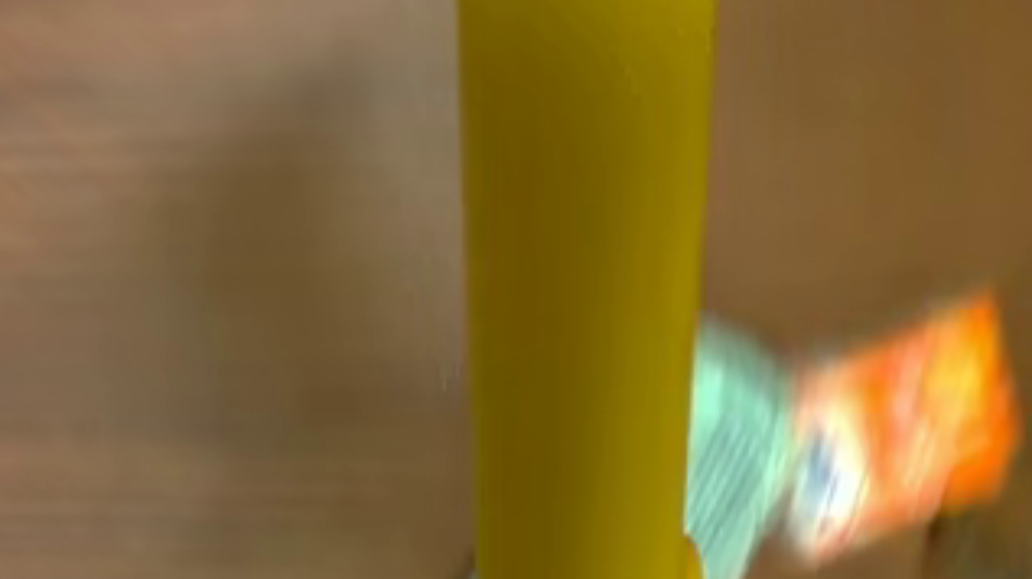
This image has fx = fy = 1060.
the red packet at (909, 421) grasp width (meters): 0.05
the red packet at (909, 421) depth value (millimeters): 313
